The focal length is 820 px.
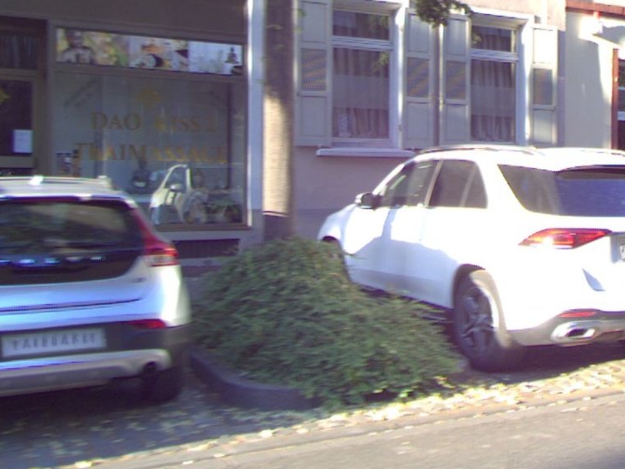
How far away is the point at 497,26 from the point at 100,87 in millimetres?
6903

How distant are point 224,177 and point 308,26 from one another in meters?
2.66

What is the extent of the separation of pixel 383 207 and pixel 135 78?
5.75m

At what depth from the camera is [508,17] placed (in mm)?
14070

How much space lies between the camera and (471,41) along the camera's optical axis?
14.1m

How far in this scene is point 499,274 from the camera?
20.3ft

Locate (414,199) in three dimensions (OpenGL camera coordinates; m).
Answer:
(0.97, 0.32, -7.69)

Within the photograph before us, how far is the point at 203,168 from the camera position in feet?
42.5

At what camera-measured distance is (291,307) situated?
6503 mm

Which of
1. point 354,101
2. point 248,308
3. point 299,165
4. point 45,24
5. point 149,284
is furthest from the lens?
point 354,101

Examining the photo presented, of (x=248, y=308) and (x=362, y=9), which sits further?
(x=362, y=9)

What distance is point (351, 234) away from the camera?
874cm

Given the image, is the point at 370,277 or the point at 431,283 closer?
the point at 431,283

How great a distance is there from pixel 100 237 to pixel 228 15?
7682 millimetres

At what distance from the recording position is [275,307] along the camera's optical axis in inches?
257

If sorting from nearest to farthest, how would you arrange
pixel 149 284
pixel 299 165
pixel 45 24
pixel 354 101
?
1. pixel 149 284
2. pixel 45 24
3. pixel 299 165
4. pixel 354 101

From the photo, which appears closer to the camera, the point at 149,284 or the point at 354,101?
the point at 149,284

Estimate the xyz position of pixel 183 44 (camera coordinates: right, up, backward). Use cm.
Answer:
(-180, 260, -1183)

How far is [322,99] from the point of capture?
1261 centimetres

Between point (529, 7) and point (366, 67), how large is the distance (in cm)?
324

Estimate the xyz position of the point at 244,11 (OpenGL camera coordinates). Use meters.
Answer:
(-0.98, 3.17, -12.13)

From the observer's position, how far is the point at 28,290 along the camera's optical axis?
487 cm

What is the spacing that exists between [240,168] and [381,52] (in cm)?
324
